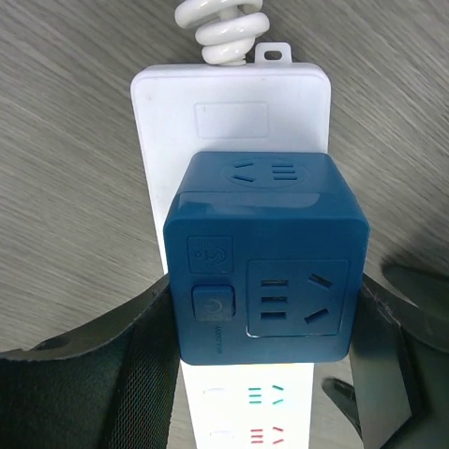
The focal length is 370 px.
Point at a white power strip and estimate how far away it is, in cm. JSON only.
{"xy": [267, 105], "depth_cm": 14.3}
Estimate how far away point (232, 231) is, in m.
0.102
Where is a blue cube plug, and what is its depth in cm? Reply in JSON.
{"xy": [267, 230], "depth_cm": 10.3}
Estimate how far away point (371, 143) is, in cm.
19.9
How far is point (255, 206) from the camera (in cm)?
10.7
